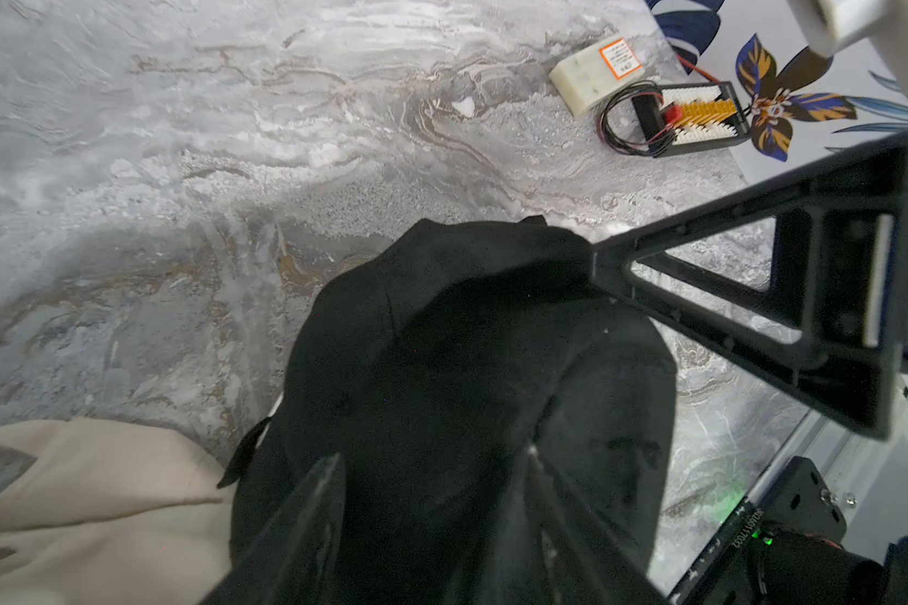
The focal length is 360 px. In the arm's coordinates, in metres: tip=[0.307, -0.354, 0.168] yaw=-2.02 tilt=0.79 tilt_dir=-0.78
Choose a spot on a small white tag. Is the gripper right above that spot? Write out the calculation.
Small white tag: at (620, 56)
Where the gripper would land: (362, 419)
Gap right in the image ≈ 0.236 m
Gap up in the image ≈ 0.316 m
Image right, in the arm's axes = (cos(yaw), sin(yaw)) = (cos(-2.02), sin(-2.02)) = (-0.434, -0.901)
Image up, in the arm's axes = (-sin(yaw), cos(yaw)) = (0.901, -0.434)
Move = gap right × image right + gap up × image up = 0.236 × (-0.434, -0.901) + 0.316 × (0.901, -0.434) = (0.182, -0.350) m
Goal = tip + move = (0.307, -0.354) + (0.182, -0.350) = (0.489, -0.704) m
Distance to move = √(0.182² + (-0.350)²) = 0.394 m
Lined up (within 0.02 m)? 0.394 ≥ 0.02, so no
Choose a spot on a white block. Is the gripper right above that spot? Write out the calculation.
White block: at (591, 75)
Where the gripper would land: (362, 419)
Gap right in the image ≈ 0.198 m
Gap up in the image ≈ 0.285 m
Image right, in the arm's axes = (cos(yaw), sin(yaw)) = (cos(-2.02), sin(-2.02)) = (-0.434, -0.901)
Image up, in the arm's axes = (-sin(yaw), cos(yaw)) = (0.901, -0.434)
Move = gap right × image right + gap up × image up = 0.198 × (-0.434, -0.901) + 0.285 × (0.901, -0.434) = (0.171, -0.302) m
Goal = tip + move = (0.307, -0.354) + (0.171, -0.302) = (0.478, -0.656) m
Distance to move = √(0.171² + (-0.302)²) = 0.347 m
Lined up (within 0.02 m)? 0.347 ≥ 0.02, so no
